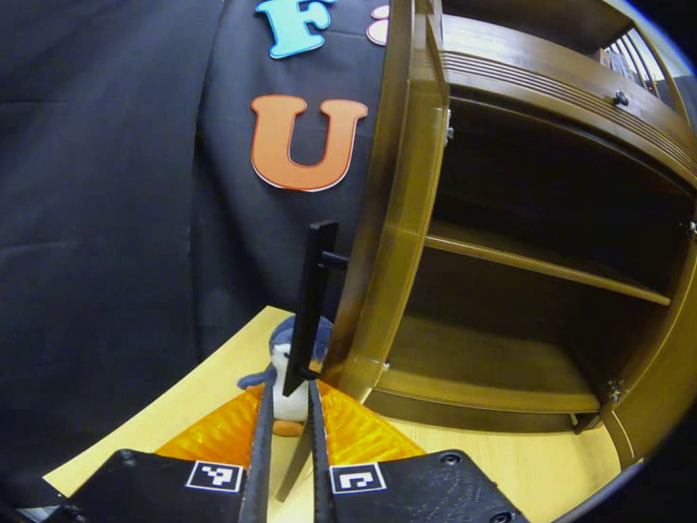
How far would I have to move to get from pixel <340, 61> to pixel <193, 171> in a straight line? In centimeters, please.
54.8 cm.

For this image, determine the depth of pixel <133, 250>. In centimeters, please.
58.9 cm.

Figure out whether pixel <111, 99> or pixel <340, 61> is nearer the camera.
Pixel <111, 99>.

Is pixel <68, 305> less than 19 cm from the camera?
No.

